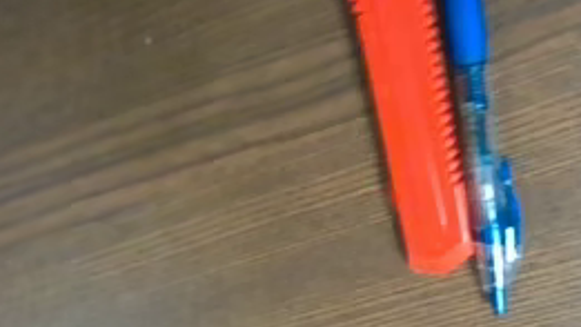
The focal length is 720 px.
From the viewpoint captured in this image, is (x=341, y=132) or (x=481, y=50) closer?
(x=481, y=50)

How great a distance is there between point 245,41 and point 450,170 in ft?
0.291

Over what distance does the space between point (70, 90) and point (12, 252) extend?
0.254 feet

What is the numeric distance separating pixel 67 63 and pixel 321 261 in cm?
12.6

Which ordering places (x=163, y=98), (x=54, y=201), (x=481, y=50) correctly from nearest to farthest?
(x=481, y=50), (x=163, y=98), (x=54, y=201)

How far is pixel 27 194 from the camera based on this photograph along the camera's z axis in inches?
12.22

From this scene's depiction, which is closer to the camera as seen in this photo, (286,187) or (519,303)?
(519,303)

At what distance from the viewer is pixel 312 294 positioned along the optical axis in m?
0.278

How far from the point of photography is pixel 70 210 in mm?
305

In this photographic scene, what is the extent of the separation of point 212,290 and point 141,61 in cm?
9.3

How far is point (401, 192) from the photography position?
253mm

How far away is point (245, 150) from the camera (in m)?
0.278

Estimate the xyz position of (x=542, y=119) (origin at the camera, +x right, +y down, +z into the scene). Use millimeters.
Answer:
(86, -15, 244)

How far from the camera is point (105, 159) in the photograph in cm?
29.7

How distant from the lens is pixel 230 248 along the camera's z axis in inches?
11.27

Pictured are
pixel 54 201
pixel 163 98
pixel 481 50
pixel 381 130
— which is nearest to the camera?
pixel 481 50

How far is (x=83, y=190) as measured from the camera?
0.302 metres

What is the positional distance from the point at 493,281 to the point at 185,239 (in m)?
0.121

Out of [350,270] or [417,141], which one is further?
[350,270]

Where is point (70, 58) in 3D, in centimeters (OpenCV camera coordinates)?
(-8.5, -4.0, 29.5)

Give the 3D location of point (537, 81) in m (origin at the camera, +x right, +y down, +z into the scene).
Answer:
(0.084, -0.028, 0.242)

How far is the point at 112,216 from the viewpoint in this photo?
0.984 ft

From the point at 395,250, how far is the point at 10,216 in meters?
0.165
